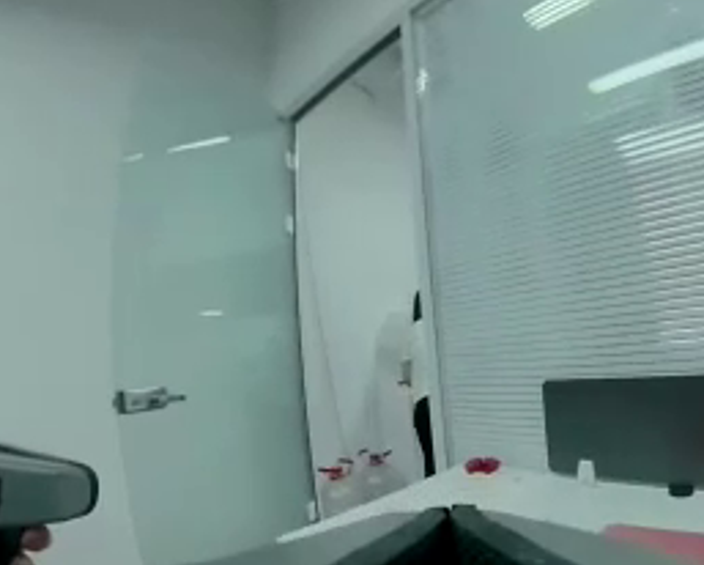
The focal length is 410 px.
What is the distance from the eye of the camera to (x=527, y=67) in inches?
38.94

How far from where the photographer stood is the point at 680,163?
664 mm

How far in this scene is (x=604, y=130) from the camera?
2.656 ft

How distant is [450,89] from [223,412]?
4.644 feet

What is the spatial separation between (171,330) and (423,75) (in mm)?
1263

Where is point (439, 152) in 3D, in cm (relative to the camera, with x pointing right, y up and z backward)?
(26.2, 41.1, -124.2)

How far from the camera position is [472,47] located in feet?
3.778

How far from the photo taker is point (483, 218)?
1.093 metres

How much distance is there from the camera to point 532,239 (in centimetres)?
96.0

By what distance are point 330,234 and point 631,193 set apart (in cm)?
169.9

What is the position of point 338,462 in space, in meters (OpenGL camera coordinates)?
(-0.097, -0.931, -2.077)

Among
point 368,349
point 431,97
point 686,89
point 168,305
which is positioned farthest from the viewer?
point 368,349

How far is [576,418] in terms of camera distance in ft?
2.631

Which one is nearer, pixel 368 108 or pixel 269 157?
pixel 269 157

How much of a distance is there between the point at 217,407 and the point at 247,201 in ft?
2.887

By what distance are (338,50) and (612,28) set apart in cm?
121.4

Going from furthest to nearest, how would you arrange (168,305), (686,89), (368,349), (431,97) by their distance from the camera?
(368,349), (168,305), (431,97), (686,89)

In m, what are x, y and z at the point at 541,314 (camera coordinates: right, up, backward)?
(0.459, -0.077, -0.933)

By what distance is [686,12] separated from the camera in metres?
0.636

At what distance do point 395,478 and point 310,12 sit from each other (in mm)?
2493

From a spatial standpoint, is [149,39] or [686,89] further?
[149,39]

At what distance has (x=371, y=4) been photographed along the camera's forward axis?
1561mm

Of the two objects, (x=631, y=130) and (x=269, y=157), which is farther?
(x=269, y=157)
